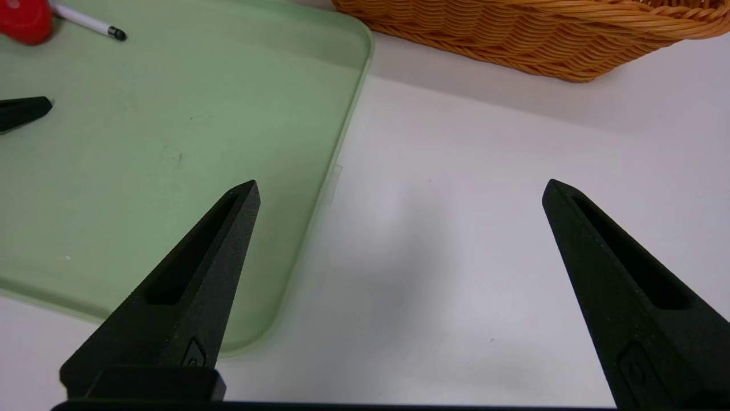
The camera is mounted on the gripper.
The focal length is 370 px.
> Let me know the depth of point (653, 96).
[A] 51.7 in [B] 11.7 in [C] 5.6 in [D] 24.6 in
[B] 11.7 in
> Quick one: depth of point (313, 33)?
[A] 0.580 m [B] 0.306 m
[B] 0.306 m
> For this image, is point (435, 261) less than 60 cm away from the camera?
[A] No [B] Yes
[B] Yes
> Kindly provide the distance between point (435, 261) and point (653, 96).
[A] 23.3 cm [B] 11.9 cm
[A] 23.3 cm
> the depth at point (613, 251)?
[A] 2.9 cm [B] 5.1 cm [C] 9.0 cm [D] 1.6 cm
[C] 9.0 cm
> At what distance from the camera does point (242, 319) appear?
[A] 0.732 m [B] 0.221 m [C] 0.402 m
[B] 0.221 m
